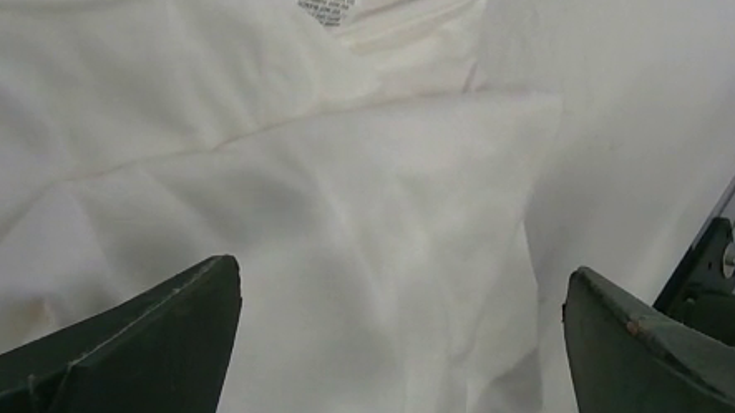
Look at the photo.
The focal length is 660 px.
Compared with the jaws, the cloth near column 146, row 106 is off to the left.
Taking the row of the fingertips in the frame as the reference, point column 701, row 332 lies below it.
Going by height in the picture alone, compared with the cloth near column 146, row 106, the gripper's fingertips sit lower.
